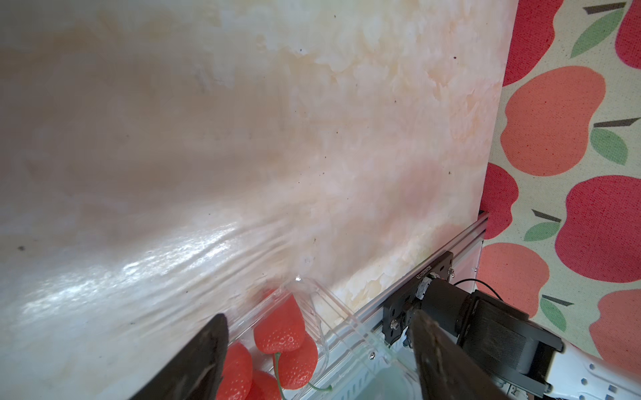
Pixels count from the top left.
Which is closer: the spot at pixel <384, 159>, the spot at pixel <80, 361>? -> the spot at pixel <80, 361>
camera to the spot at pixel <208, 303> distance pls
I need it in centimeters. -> 15.4 cm
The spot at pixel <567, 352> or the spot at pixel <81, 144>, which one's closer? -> the spot at pixel <81, 144>
